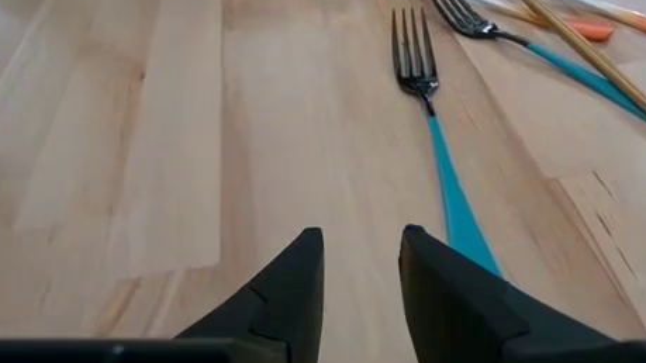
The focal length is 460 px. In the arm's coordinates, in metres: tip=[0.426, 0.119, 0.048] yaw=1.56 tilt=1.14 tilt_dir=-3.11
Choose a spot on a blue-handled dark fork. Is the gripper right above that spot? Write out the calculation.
Blue-handled dark fork: at (413, 56)
Where the gripper would land: (373, 347)
Offset right in the image ≈ 0.034 m
Offset up in the image ≈ 0.162 m
Image right, in the arm's axes = (cos(yaw), sin(yaw)) = (cos(1.56), sin(1.56)) = (0.011, 1.000)
Image up, in the arm's axes = (-sin(yaw), cos(yaw)) = (-1.000, 0.011)
Move = offset right · image right + offset up · image up = 0.034 · (0.011, 1.000) + 0.162 · (-1.000, 0.011) = (-0.162, 0.036) m
Target = tip + move = (0.426, 0.119) + (-0.162, 0.036) = (0.264, 0.155) m
Length of the move = √((-0.162)² + 0.036²) = 0.166 m
Lined up (within 0.02 m)? 0.166 ≥ 0.02, so no
